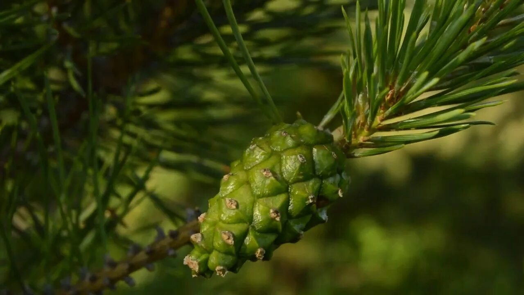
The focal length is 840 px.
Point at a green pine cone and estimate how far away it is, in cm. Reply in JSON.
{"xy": [269, 198], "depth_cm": 17.3}
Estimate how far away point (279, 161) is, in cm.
17.5
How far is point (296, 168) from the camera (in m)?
0.174
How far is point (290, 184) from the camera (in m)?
0.174
